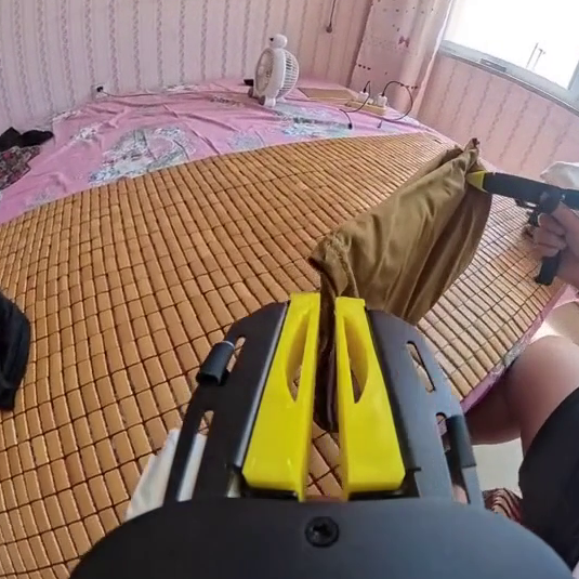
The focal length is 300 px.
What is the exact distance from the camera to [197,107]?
115.5 centimetres

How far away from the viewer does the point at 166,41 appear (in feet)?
4.289

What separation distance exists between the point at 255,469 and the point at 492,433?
66.0 centimetres

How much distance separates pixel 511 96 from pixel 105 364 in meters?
2.006

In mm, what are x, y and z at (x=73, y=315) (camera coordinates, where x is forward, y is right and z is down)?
(447, -367, 42)

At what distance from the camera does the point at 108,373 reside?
38.6 centimetres

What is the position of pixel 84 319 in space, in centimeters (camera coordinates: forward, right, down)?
(44.7, -34.0, 4.8)

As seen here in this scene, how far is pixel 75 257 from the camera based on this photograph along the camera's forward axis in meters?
0.532

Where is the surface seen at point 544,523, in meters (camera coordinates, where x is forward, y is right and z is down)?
(0.224, 0.311, 0.304)

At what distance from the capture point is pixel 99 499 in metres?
0.276

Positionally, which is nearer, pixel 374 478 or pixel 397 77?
pixel 374 478

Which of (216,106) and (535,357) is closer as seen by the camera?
(535,357)

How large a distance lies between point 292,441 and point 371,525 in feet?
0.092

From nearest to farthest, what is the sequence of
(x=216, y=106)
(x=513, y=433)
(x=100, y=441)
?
(x=100, y=441) → (x=513, y=433) → (x=216, y=106)

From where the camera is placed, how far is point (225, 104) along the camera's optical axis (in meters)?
1.189

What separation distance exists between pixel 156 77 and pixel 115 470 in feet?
6.220

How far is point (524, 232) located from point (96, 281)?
106.4 centimetres

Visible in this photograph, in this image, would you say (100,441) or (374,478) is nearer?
(374,478)

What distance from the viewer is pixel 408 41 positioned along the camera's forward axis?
1.437 m

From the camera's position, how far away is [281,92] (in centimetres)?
117.5

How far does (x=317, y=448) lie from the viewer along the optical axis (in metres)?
0.330

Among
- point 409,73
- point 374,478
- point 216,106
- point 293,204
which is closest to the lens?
point 374,478

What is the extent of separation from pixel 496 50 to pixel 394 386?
222.1cm
